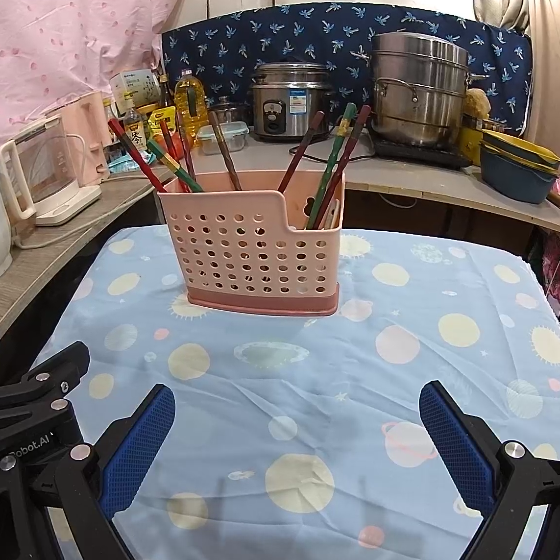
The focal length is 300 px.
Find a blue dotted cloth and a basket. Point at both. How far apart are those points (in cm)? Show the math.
Blue dotted cloth: pixel (297, 485), depth ≈ 20.2 cm
Basket: pixel (242, 255), depth ≈ 30.1 cm
Difference across the image ≈ 19.5 cm
Depth difference = 30.1 - 20.2 = 9.9 cm
Straight-line distance = √(difference across the image² + depth difference²) = √(19.5² + 9.9²) = 21.9 cm
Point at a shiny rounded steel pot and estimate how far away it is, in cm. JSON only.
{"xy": [419, 71], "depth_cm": 53.2}
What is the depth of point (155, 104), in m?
0.879
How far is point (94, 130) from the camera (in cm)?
51.3
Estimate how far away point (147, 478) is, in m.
0.200
